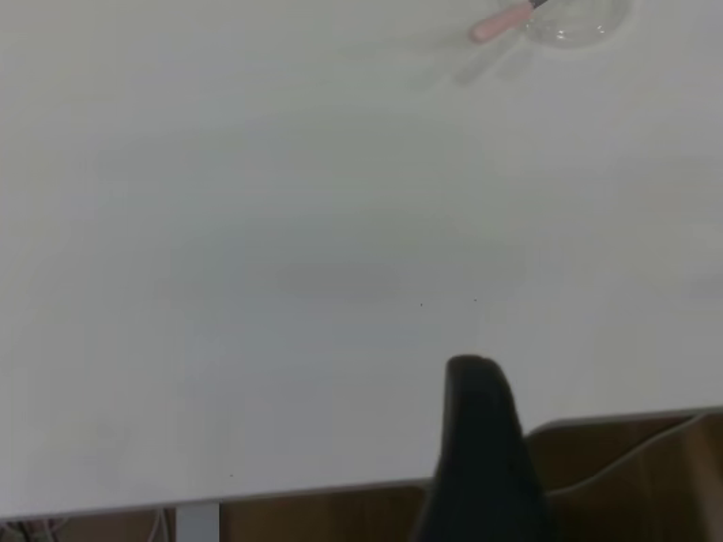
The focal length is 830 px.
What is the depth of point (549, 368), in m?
0.47
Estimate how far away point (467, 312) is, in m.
0.48
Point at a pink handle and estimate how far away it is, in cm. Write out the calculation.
Pixel: (518, 14)
Opposite edges: (471, 37), (533, 6)
Span in pixels = sqrt((533 - 471)^2 + (37 - 6)^2) = 69 px
Actual span: about 5.0 cm
Depth = focal length * actual span / span in pixels = 830 * 5.0 / 69 = 60.1 cm
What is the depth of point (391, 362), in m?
0.47
